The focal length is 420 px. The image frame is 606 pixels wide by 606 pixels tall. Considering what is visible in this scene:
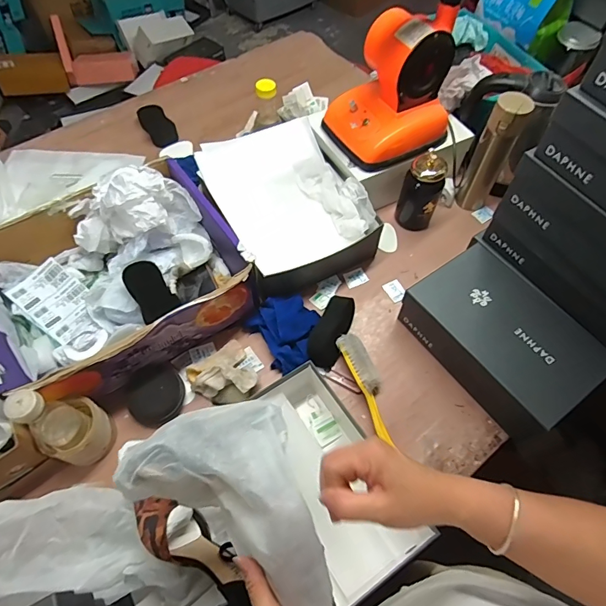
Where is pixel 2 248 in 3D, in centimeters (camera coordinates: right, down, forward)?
(-52.2, -9.4, 73.9)

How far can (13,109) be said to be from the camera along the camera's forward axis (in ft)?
6.974

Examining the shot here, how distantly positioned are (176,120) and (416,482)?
3.348 ft

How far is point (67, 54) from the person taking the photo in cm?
212.5

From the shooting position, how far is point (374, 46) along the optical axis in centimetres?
77.4

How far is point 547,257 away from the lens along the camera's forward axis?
2.188 ft

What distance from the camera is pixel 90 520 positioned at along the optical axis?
0.547 metres

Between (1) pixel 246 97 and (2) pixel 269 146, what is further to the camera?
(1) pixel 246 97

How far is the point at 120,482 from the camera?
0.397m

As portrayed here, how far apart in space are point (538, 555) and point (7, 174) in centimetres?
117.6

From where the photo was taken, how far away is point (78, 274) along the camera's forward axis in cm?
78.9

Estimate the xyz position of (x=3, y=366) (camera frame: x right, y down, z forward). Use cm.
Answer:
(-42.2, 9.0, 59.1)

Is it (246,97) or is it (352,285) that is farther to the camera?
(246,97)

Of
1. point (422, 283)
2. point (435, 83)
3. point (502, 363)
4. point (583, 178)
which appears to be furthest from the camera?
point (435, 83)

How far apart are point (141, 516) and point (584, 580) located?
0.498 meters

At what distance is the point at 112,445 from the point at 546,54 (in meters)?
1.246

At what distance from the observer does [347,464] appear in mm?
349

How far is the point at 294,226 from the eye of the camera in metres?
0.846

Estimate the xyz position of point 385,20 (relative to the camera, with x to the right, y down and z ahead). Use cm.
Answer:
(14.4, -49.1, 75.4)

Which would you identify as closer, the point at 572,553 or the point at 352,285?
the point at 572,553

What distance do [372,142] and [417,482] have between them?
663mm

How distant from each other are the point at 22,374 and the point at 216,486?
412mm

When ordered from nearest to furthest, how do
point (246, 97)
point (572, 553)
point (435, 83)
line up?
1. point (572, 553)
2. point (435, 83)
3. point (246, 97)
